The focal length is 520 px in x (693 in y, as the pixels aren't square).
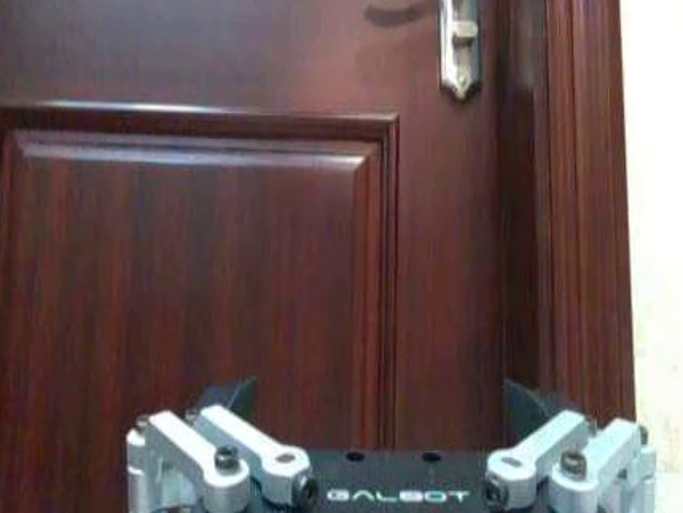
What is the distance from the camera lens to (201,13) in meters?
0.557

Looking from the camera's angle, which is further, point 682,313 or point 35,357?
point 35,357

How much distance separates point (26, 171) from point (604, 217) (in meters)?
0.568

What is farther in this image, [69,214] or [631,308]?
[69,214]

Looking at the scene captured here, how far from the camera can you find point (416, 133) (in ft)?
1.816

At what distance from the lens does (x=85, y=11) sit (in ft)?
1.815

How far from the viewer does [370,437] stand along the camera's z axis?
53.7cm

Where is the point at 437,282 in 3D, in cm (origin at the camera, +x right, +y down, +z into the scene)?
(10.1, 2.0, 54.5)

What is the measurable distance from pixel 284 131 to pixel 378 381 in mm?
221

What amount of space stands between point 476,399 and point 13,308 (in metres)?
0.478

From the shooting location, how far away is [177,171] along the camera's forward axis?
1.794 ft

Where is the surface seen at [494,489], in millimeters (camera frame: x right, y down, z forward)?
(38, 44, 131)

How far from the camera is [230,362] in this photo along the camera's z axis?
538 millimetres

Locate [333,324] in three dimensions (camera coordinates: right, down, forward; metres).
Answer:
(-0.008, 0.051, 0.543)

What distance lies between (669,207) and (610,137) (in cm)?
7.8

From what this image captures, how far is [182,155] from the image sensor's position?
21.54 inches

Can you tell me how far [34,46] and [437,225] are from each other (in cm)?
45.2

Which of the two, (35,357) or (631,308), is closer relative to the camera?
(631,308)

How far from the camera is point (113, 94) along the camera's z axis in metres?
0.548

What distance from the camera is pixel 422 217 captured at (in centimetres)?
54.9

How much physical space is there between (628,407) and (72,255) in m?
0.535
